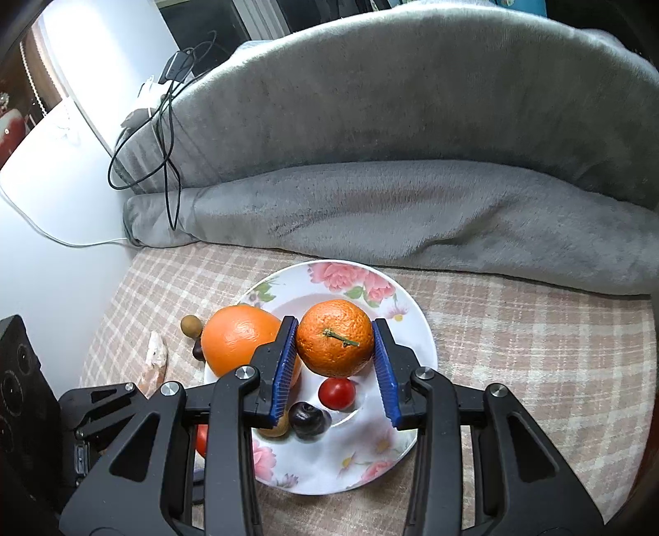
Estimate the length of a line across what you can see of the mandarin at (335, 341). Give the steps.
Actual size ≈ 3.5 cm
Edges: (333, 299), (337, 377)
Size in the image = √((337 − 333)² + (377 − 299)²) = 78 px
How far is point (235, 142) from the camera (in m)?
0.243
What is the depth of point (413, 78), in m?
0.136
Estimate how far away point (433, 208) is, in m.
0.184
